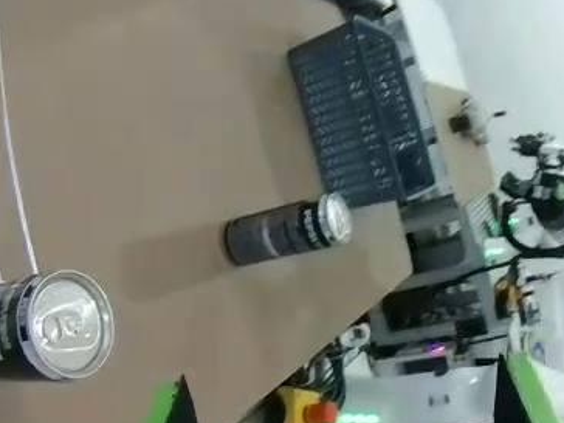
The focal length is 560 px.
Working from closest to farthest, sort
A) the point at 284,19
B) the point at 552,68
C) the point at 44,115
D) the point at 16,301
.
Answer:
1. the point at 16,301
2. the point at 44,115
3. the point at 284,19
4. the point at 552,68

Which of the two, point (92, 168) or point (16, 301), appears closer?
point (16, 301)

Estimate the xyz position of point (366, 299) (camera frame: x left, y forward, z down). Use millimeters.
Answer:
(-142, 933, 150)

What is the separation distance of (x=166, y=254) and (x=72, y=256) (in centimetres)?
11.9

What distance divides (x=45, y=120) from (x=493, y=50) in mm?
3725

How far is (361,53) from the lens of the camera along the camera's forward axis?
83.8 centimetres

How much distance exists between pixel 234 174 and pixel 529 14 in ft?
11.56

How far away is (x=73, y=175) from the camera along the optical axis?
471mm

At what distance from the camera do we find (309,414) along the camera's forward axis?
32.54 inches

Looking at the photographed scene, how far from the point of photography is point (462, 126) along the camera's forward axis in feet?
9.18

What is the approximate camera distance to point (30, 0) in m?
0.46

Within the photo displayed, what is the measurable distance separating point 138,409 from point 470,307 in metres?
2.52

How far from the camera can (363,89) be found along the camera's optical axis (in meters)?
0.84

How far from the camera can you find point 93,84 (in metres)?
0.52

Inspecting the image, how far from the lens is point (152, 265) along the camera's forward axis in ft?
1.74

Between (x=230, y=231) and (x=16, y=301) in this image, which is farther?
(x=230, y=231)

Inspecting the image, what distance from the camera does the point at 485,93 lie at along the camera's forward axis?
3.68 meters

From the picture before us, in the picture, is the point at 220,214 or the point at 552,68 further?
the point at 552,68

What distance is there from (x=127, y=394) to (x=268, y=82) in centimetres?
51.0

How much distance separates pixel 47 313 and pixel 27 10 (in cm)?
32.7

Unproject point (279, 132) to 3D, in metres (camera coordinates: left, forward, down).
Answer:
(0.004, 0.811, -0.115)

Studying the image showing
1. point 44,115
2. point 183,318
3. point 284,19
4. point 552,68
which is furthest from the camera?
point 552,68

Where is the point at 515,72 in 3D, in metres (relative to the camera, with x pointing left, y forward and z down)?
(-1.594, 3.553, -0.975)
